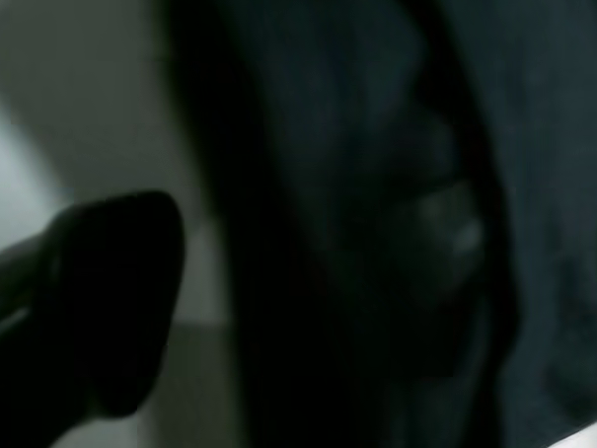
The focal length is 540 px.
Compute the depth of the spot at 88,139 in camera coordinates. Use centimeters. Return JSON.
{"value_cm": 12.0}
Less than 30 centimetres from the camera: is that where the spot at 52,20 is? Return JSON.
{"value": true}
From where this photo was taken, how far away is the spot at 77,127, in centimeters? Return JSON.
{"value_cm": 11.8}
What is the distance between the camera and the spot at 80,11, in centimeters? Return JSON.
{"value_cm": 11.9}
How much is the distance from the spot at 88,139 to the spot at 98,165, in centimeters? Return JSON.
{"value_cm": 0.5}
Compute the depth of the spot at 98,165 in camera coordinates. Use centimeters. Return JSON.
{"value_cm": 12.1}
